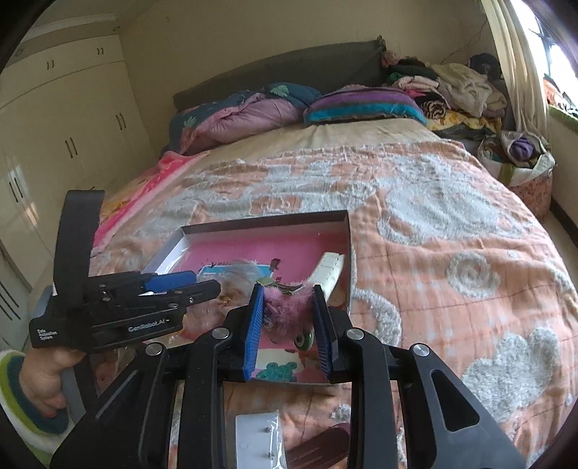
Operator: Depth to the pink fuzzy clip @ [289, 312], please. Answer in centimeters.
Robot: Approx. 12.0 centimeters.
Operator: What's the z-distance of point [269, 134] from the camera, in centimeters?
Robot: Approx. 114.2 centimeters.
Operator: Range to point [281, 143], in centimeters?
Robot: Approx. 87.5 centimeters.
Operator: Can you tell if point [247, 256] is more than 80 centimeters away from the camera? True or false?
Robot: False.
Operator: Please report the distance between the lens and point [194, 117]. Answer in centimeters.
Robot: Approx. 115.6 centimeters.
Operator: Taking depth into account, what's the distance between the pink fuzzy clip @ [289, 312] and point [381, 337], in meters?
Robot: Approx. 0.115 meters.
